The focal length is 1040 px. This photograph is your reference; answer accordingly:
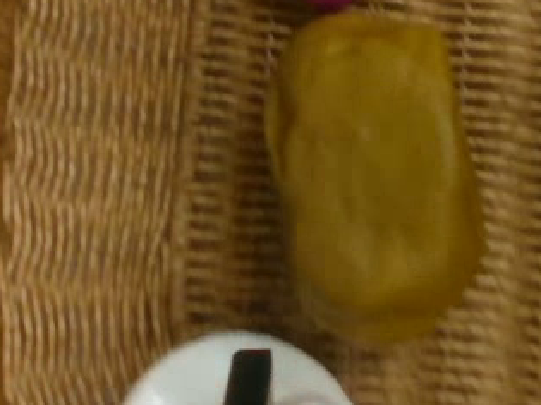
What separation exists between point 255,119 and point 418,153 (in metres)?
0.079

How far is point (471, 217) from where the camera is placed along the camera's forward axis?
27.5 cm

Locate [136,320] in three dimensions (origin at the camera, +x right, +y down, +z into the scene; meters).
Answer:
(-0.041, 0.036, 0.322)

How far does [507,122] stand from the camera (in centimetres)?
31.4

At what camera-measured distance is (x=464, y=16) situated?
1.054 ft

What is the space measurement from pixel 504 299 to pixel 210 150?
10.4 cm

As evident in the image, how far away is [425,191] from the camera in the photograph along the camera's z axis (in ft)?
0.879

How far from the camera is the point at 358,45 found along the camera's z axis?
0.913 ft

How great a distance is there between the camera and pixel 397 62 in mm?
274

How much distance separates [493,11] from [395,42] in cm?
5.7

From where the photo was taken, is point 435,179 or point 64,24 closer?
point 435,179

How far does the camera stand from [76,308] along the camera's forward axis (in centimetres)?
31.4

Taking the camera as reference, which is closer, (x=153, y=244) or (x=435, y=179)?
(x=435, y=179)

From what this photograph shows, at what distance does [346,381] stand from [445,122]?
0.303ft

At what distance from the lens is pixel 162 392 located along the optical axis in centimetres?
28.7

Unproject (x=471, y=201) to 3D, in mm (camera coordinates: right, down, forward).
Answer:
(54, 0, 275)

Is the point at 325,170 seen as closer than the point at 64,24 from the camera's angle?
Yes

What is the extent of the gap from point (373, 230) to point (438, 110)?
0.036 metres

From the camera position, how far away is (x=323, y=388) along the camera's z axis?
28.4 cm

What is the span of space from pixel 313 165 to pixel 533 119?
8.1 cm

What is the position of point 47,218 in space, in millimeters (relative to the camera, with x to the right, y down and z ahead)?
(-66, 5, 311)
